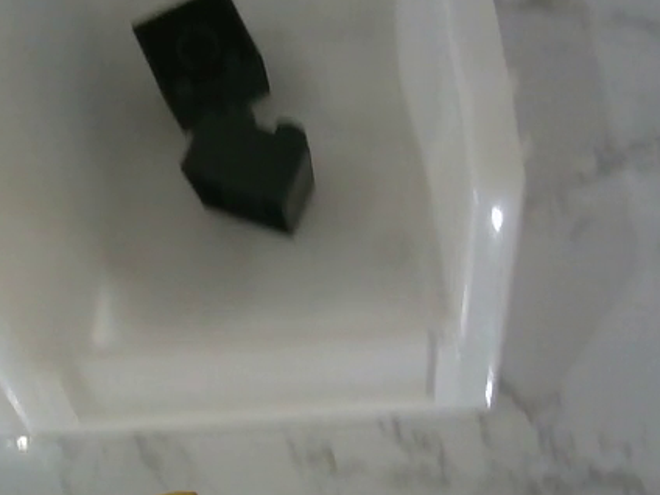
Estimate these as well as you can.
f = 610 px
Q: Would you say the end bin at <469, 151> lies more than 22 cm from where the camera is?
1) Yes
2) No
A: 2
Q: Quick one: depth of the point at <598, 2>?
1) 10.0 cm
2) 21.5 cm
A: 2
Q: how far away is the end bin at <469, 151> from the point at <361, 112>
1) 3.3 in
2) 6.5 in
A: 1
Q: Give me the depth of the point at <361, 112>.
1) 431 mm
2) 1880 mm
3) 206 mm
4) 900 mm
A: 3
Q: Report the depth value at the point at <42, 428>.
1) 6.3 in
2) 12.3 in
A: 1
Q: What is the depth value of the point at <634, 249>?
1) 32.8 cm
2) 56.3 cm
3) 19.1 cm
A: 3
